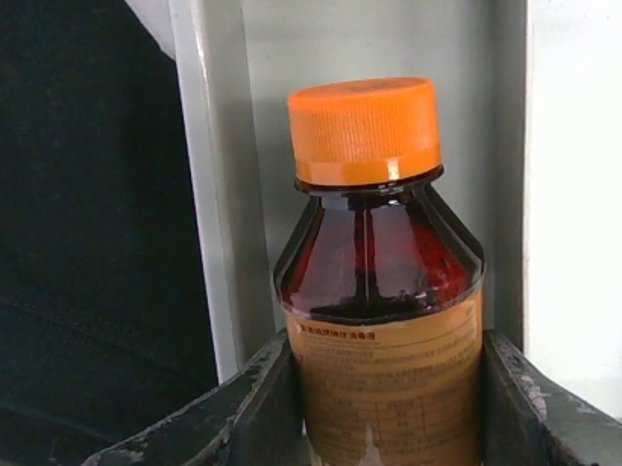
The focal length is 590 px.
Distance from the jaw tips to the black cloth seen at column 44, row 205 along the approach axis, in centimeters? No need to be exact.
2 cm

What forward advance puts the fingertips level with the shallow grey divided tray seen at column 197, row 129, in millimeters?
19 mm

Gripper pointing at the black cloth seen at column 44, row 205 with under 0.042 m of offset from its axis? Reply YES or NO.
NO

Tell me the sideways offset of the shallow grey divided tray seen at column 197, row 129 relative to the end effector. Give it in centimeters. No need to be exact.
left 4 cm

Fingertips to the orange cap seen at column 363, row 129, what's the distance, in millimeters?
65 mm

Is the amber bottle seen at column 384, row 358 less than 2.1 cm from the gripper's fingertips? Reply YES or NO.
NO

